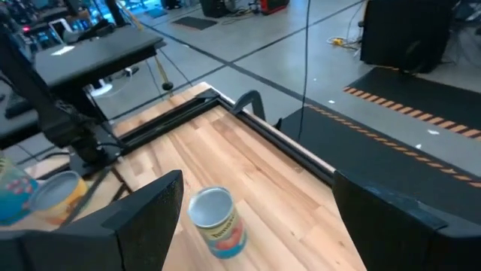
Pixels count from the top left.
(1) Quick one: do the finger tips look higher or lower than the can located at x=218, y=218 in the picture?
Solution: higher
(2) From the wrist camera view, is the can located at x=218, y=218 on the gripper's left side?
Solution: yes
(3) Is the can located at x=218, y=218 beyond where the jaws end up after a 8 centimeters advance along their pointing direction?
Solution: yes
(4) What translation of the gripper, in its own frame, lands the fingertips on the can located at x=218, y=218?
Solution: left 3.8 centimeters, then down 16.6 centimeters, then forward 17.8 centimeters
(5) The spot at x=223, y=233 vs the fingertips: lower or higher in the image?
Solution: lower
